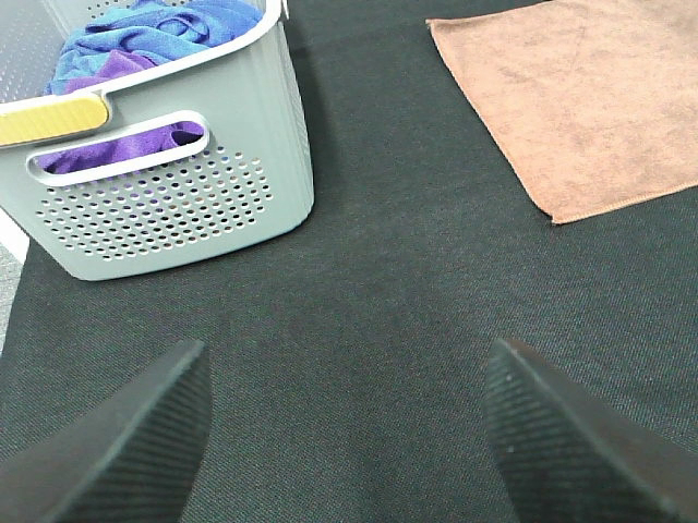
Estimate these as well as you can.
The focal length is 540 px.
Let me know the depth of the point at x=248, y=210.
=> approx. 43.8 cm
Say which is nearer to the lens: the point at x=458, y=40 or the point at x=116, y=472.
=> the point at x=116, y=472
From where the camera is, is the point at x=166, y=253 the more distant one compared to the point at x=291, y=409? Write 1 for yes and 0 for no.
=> 1
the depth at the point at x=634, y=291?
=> approx. 40.0 cm
